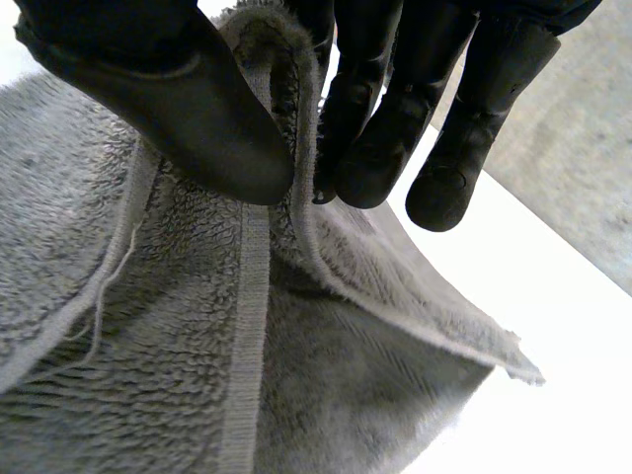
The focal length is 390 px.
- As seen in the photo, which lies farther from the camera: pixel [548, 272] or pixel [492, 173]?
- Pixel [492, 173] is deeper.
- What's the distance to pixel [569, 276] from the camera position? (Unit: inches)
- Looks like 21.8 inches.
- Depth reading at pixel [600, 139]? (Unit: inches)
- Estimated at 23.8 inches.
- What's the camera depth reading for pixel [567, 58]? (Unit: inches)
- About 24.8 inches from the camera.
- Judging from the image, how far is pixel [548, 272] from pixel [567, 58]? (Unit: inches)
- Close to 14.2 inches.
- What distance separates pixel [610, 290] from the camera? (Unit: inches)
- Pixel [610, 290] sits about 22.4 inches away.
